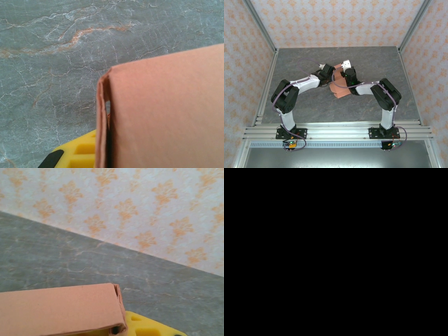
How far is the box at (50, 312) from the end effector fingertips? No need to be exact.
The box at (50, 312) is 5 cm away.
